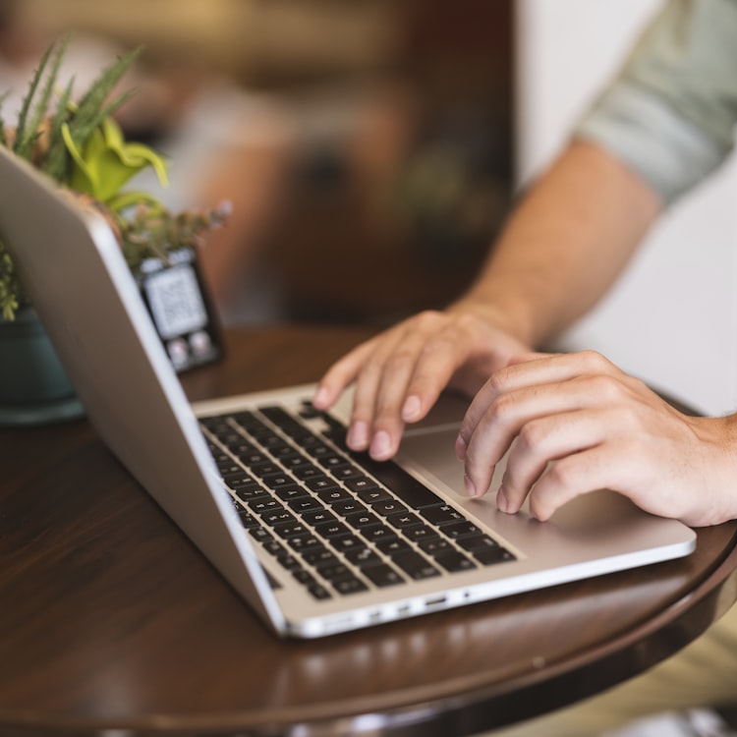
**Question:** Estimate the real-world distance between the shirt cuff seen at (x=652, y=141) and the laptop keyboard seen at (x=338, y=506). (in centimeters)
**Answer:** Looks like 64.4 centimetres.

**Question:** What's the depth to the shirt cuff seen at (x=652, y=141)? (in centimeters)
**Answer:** Close to 160.4 centimetres.

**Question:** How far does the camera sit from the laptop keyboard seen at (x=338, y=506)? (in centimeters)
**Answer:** It's about 106.7 centimetres away.

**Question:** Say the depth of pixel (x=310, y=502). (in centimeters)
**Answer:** Looks like 107.7 centimetres.

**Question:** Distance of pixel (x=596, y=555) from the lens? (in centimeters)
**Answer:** It's 99.6 centimetres away.

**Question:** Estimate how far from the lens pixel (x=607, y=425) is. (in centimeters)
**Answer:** Close to 103.5 centimetres.

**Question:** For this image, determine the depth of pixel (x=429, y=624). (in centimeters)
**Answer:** It's about 95.2 centimetres away.

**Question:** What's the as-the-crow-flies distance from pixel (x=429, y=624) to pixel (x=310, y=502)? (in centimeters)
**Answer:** Close to 15.4 centimetres.

